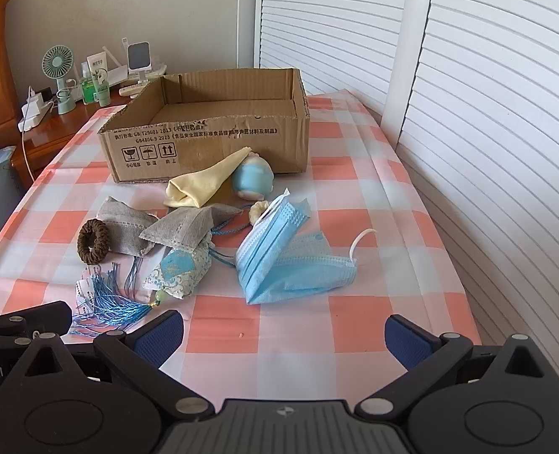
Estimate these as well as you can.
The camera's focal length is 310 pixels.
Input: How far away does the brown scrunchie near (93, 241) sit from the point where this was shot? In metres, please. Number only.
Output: 0.286
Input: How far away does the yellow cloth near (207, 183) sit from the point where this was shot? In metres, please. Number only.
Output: 0.308
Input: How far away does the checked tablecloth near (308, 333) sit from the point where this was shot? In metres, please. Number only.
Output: 0.234
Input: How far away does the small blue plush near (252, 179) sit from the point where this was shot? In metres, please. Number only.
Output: 0.328
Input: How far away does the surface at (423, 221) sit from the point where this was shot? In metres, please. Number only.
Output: 0.331
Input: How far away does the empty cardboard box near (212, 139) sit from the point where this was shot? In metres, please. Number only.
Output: 0.345
